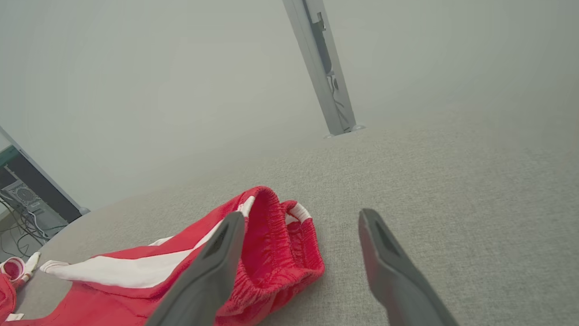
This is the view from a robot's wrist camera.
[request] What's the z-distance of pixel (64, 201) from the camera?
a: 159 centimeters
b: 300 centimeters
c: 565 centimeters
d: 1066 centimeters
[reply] a
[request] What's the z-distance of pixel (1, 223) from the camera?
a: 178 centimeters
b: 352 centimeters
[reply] a
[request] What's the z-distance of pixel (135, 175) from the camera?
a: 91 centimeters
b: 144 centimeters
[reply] a
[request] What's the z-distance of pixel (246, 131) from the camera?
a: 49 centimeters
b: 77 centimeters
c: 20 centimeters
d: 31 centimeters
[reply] b
